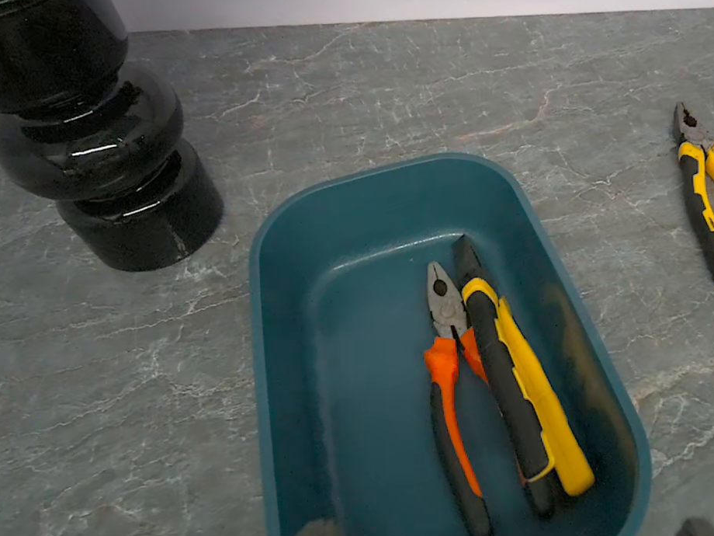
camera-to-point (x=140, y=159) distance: 37.2 centimeters
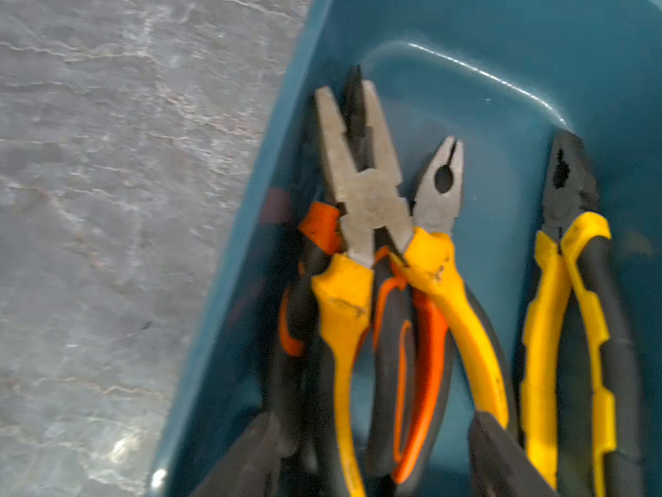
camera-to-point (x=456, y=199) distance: 15.4 centimeters
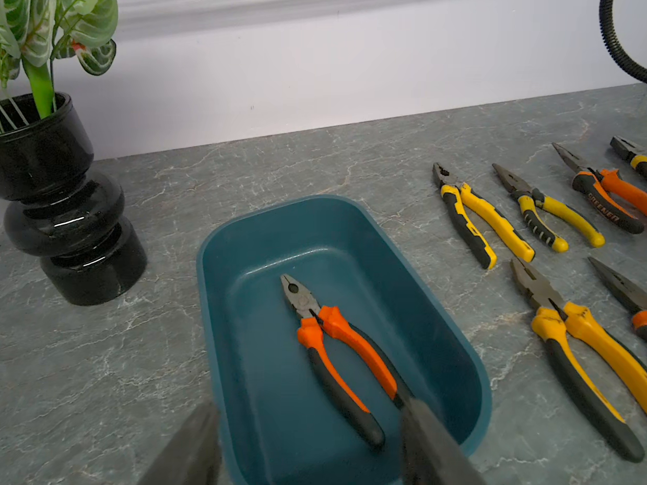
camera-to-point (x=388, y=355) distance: 30.7 centimeters
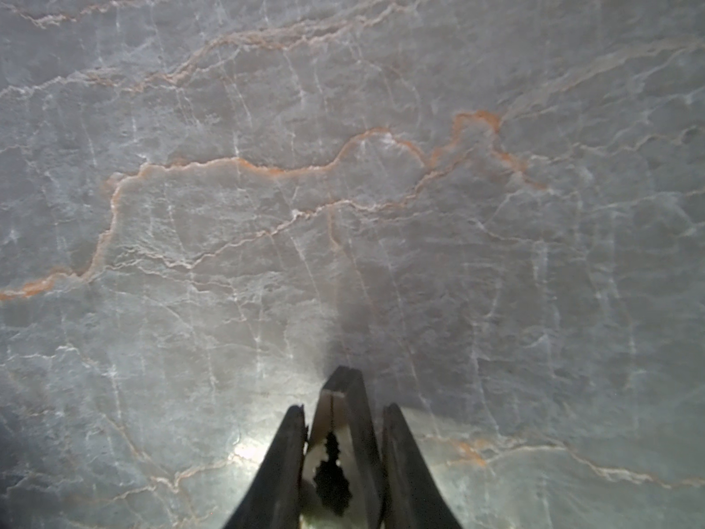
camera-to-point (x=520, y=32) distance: 9.2 centimeters
